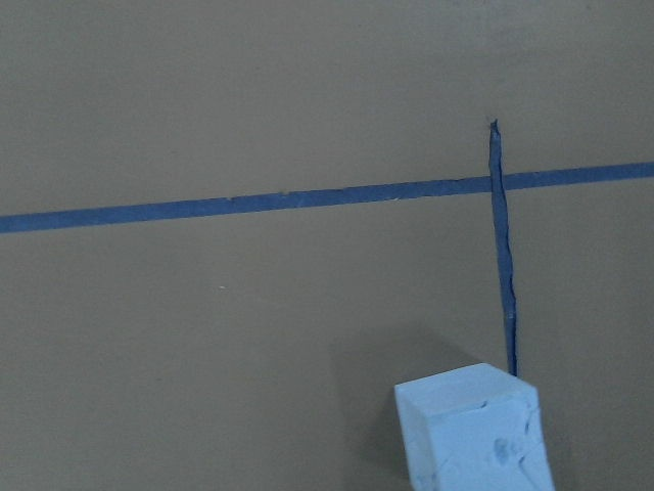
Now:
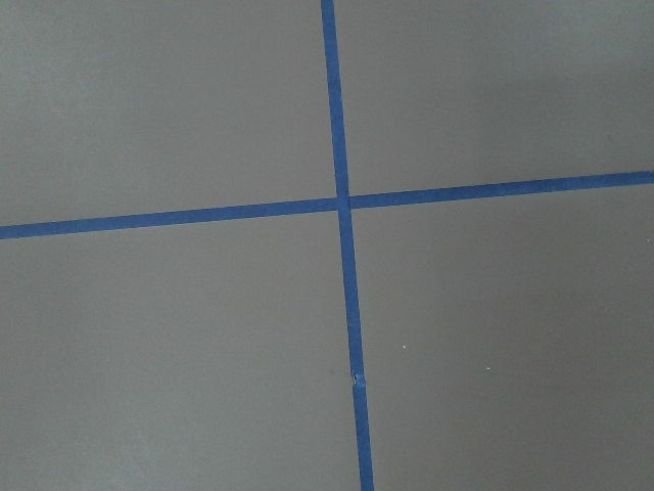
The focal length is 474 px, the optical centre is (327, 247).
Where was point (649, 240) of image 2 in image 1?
[242, 285]
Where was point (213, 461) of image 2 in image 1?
out of view
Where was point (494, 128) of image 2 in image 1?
[34, 141]
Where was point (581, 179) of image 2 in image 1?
[153, 208]
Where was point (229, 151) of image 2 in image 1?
out of view
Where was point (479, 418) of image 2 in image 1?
out of view
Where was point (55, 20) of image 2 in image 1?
out of view
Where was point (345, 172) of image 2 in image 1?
out of view
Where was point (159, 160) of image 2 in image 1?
out of view
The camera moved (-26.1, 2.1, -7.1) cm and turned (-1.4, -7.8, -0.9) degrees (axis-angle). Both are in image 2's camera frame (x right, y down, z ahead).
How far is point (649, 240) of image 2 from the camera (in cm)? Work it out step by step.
In image 1: (242, 285)
Lens distortion: small
Corrected for the turn = (242, 285) rotated by (1.4, 7.8, 0.9) degrees = (307, 272)
Disparity in x = 307 − 649 = -342 px
Pixels from centre = 307 − 327 = -20 px
Depth = (focal length × move right − pixels from centre × move ahead) / disparity = (474 × (-26.1) − (-20) × (-7.1)) / (-342) = (-12371.4 − 142) / (-342) = -12513.4 / (-342) = 36.6 cm
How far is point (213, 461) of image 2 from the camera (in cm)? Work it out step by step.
In image 1: out of view, so can't triangulate
Depth by eye ≈ 37.5 cm
